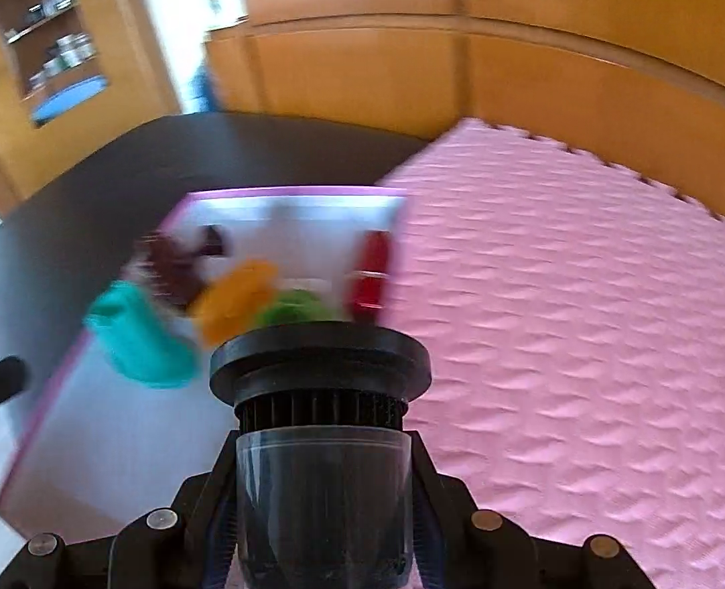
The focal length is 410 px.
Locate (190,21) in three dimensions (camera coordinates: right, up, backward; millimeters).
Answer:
(-664, 1148, -1321)

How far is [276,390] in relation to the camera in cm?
8.9

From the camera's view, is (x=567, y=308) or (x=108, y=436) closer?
(x=108, y=436)

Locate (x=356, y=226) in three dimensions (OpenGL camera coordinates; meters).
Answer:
(-0.004, 0.052, -0.311)

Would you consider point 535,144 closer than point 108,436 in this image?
No

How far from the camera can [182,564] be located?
6.0 centimetres

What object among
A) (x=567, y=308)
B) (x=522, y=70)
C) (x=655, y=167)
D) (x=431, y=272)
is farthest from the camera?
(x=522, y=70)

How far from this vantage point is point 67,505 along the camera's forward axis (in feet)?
0.541

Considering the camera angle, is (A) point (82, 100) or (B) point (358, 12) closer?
(B) point (358, 12)

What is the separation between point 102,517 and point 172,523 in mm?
154

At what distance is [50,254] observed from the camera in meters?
0.446

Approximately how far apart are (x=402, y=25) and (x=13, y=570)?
0.569m

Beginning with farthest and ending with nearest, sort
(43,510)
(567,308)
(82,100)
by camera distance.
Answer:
(82,100) → (567,308) → (43,510)

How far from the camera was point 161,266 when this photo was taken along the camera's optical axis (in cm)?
22.7

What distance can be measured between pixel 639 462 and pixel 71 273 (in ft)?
1.809

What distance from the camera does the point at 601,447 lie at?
0.589ft

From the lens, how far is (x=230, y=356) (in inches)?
3.50

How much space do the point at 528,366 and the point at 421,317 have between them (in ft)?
0.235

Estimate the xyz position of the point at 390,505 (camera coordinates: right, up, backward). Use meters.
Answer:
(0.007, -0.046, -0.083)

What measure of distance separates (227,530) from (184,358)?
16.3 centimetres

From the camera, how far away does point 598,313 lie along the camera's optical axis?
24.0 cm

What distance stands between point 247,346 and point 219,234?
0.176 meters

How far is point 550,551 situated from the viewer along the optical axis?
6.8 cm
